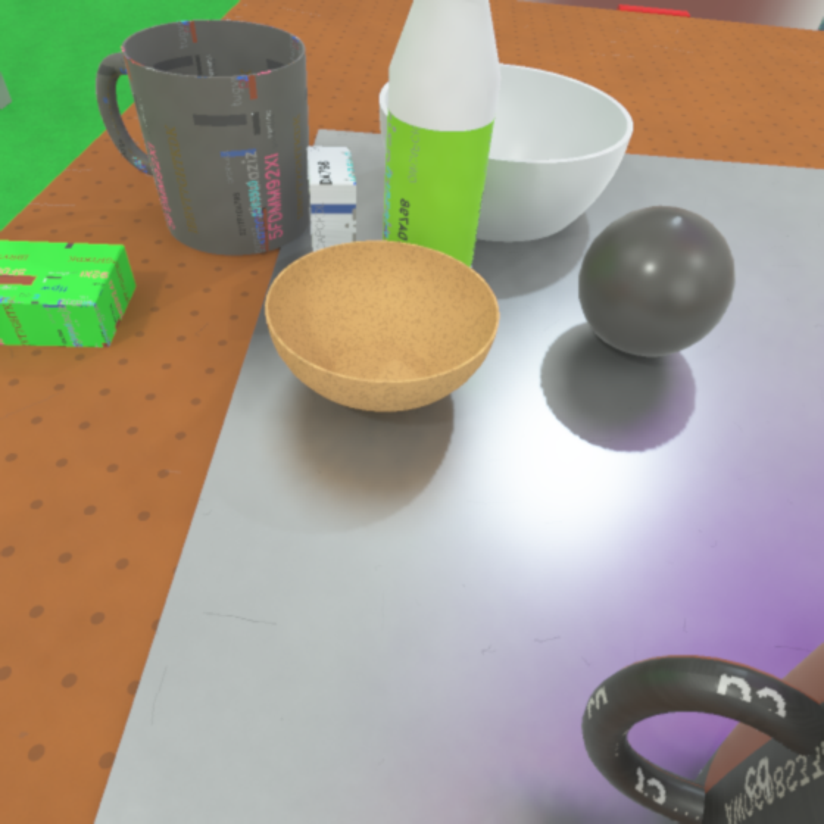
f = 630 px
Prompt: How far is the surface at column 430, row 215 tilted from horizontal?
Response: About 90 deg.

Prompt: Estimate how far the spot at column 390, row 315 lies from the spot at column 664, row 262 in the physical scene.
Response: About 12.0 cm.

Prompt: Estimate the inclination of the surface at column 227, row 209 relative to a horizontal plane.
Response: About 88 deg.

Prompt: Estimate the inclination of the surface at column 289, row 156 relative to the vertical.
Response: About 1 deg.

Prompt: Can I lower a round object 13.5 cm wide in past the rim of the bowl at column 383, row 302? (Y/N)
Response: N.

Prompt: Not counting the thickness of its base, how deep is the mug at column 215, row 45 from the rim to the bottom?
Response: About 8.4 cm.

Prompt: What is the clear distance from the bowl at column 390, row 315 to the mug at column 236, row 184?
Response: About 6.7 cm.

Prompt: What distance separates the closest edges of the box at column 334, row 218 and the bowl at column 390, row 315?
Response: About 2.3 cm.

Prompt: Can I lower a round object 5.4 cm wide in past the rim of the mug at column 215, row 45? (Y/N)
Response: Y.

